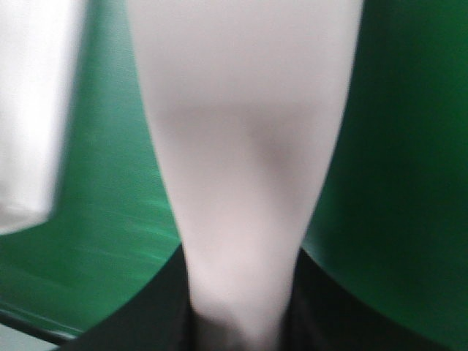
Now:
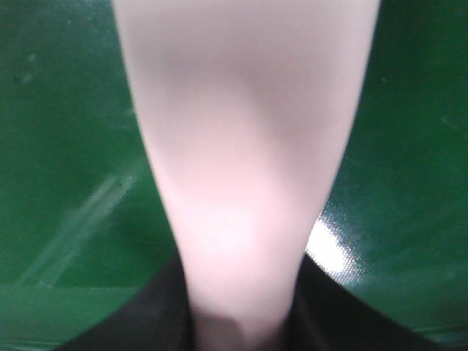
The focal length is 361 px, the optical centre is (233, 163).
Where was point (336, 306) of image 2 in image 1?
on the gripper
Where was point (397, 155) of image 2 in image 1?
out of view
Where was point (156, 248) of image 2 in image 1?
[446, 341]
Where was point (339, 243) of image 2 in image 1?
out of view
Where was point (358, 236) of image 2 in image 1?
out of view
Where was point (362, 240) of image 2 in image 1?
out of view
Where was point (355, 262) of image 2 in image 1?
out of view
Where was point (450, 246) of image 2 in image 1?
out of view
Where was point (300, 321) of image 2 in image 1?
on the gripper
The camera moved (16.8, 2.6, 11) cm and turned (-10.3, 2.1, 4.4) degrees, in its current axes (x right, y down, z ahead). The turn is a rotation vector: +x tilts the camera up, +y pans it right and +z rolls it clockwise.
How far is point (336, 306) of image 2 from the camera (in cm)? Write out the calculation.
In image 1: it moves with the camera, so can't triangulate
Depth ≈ 7.2 cm
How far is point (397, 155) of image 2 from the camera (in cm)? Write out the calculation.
In image 1: out of view, so can't triangulate
Depth ≈ 12.3 cm
